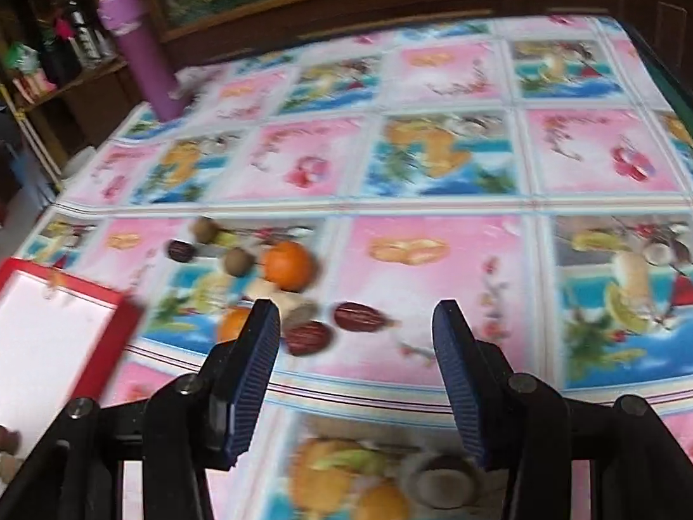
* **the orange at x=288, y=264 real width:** 34mm.
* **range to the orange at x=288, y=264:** 243mm.
